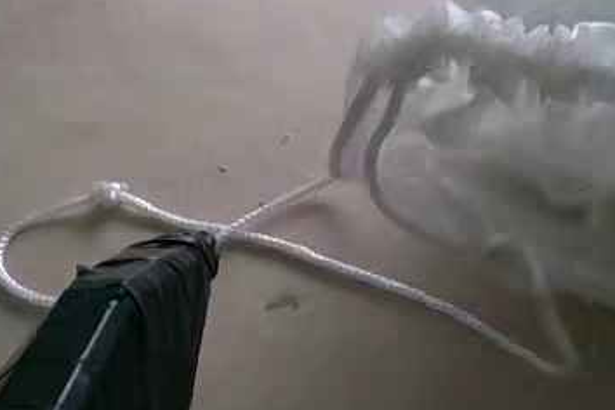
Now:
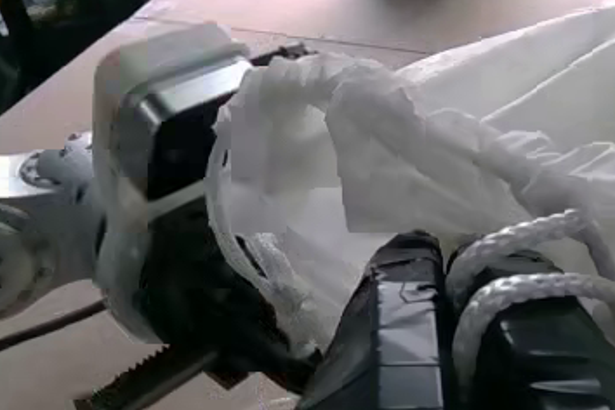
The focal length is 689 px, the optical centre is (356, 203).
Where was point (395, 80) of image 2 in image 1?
moved
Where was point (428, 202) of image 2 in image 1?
moved
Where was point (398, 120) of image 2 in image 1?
moved
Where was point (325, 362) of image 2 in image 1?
on the gripper
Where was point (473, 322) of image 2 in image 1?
on the gripper
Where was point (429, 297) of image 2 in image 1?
on the gripper
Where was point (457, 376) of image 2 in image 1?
on the gripper
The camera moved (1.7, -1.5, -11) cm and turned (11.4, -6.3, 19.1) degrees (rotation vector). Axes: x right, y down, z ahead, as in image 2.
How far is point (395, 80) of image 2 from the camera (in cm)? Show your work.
Match in image 1: it moved, so can't triangulate
Depth by eye: about 10.8 cm
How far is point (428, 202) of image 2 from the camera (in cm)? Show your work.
Match in image 1: it moved, so can't triangulate
Depth by eye: about 10.3 cm
